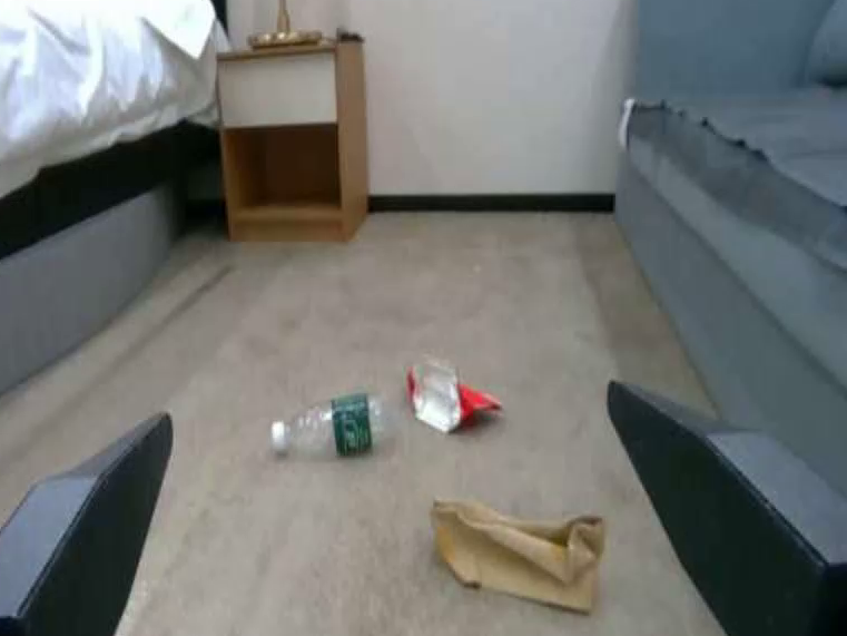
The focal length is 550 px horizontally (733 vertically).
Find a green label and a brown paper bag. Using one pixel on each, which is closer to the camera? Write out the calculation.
Green label: at (350, 409), depth ≈ 80.2 cm
Brown paper bag: at (543, 561), depth ≈ 57.3 cm
Compare the depths: 57.3 < 80.2
Closer to the camera: brown paper bag
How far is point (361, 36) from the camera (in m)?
1.836
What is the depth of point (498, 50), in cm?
174.5
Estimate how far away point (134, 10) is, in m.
1.349
